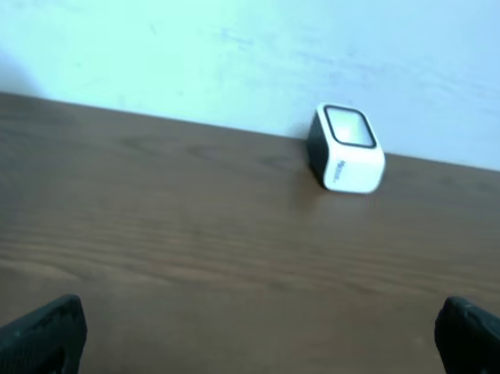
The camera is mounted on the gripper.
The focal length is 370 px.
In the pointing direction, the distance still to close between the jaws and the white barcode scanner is 40.3 centimetres.
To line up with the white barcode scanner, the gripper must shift right.
